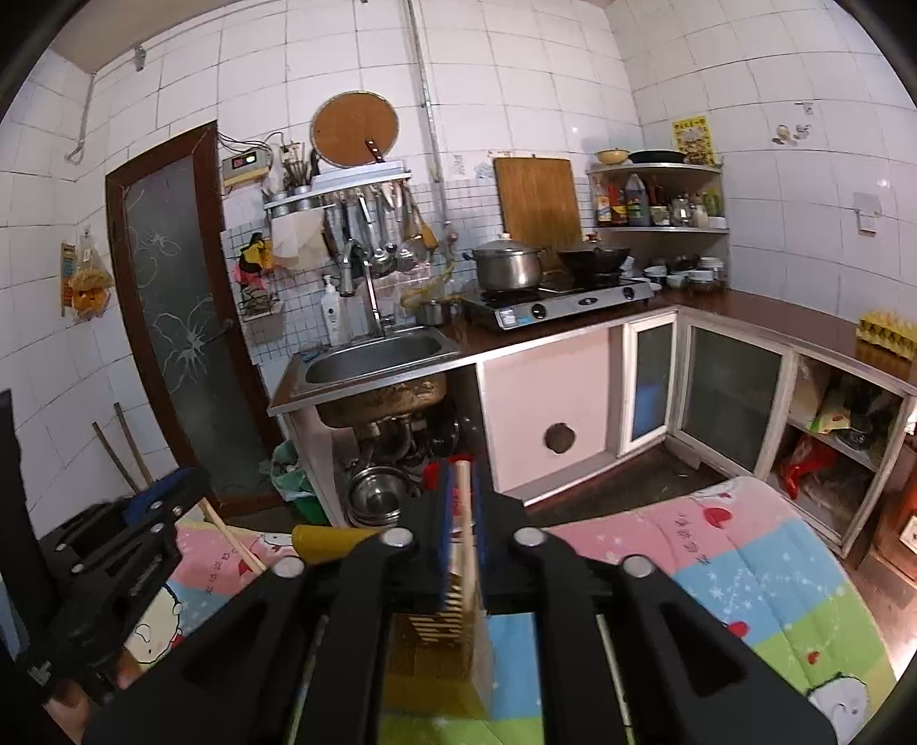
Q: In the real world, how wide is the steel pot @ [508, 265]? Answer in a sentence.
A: I'd put it at 0.224 m.
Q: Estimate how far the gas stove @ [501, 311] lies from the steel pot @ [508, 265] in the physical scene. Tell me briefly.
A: Around 0.192 m, point to point.
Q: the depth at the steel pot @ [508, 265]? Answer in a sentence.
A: That's 1.168 m.
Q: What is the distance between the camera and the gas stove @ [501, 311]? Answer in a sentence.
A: It's about 1.101 m away.
